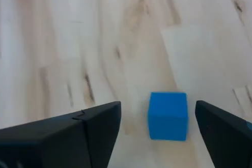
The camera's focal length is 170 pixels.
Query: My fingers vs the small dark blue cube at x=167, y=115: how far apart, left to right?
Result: About 0.8 centimetres right.
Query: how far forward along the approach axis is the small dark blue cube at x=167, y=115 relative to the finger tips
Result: Still 0.8 centimetres.
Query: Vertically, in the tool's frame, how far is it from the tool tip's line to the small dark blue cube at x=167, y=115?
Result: You need 1.1 centimetres down.
